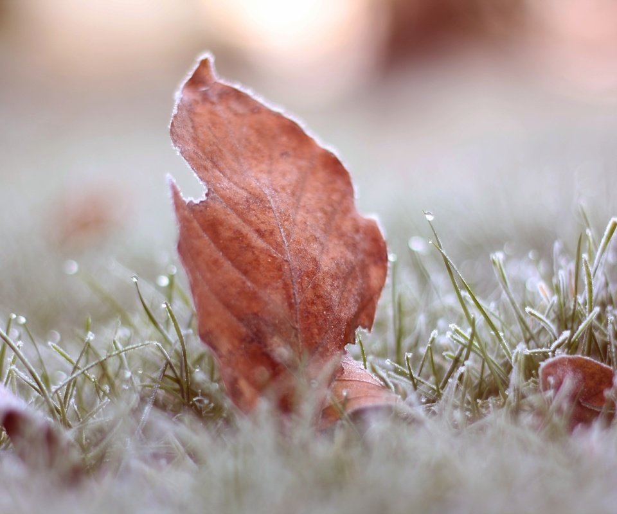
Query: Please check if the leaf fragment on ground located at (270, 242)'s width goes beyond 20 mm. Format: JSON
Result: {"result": true}
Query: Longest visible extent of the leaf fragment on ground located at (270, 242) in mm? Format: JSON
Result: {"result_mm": 73}
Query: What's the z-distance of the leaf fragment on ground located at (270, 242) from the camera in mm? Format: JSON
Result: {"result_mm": 209}
